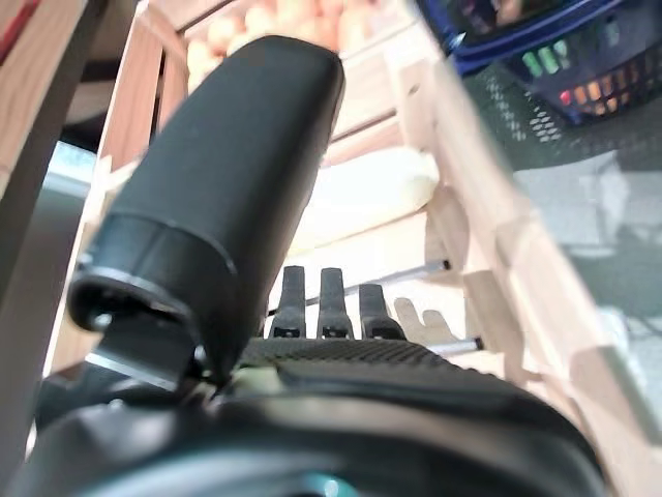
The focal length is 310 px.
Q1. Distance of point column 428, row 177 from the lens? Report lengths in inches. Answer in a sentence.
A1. The z-distance from the camera to point column 428, row 177 is 11 inches.

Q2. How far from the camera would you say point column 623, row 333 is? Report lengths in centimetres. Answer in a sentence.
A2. Relative to the camera, point column 623, row 333 sits at a depth of 44 centimetres.

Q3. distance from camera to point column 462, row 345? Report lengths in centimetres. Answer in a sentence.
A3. The range from the camera to point column 462, row 345 is 27 centimetres.

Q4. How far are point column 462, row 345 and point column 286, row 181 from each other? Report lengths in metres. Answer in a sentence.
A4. The straight-line distance between point column 462, row 345 and point column 286, row 181 is 0.26 metres.

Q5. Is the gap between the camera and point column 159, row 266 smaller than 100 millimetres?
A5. yes

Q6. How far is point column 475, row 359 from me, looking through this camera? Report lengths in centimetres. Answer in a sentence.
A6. The distance from the camera to point column 475, row 359 is 26 centimetres.

